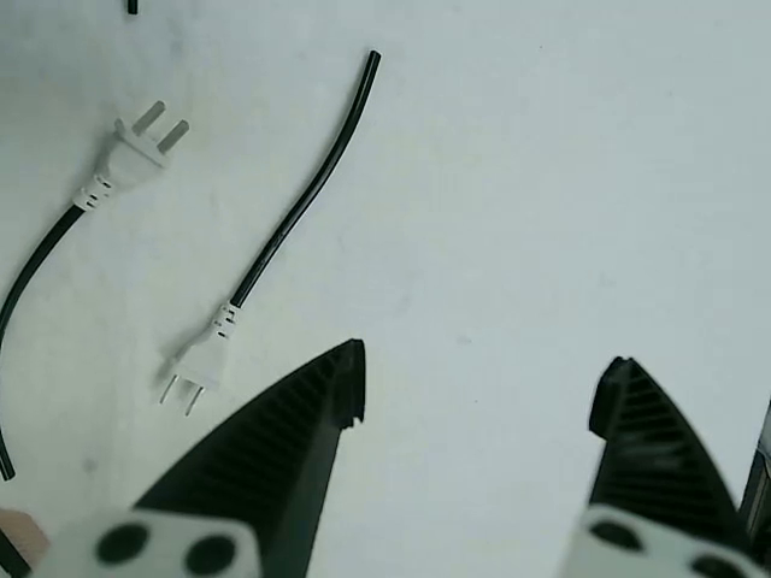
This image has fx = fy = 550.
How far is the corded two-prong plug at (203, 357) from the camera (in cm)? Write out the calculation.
True span ≈ 2.0 cm
Edge pixels: (183, 350), (226, 365)
Apparent span = √((226 - 183)² + (365 - 350)²) = 46 px
Depth = focal length × true span / apparent span = 550 × 2.0 / 46 = 23.9 cm
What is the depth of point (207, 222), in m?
0.244
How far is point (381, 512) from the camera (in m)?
0.300
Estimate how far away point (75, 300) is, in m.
0.235
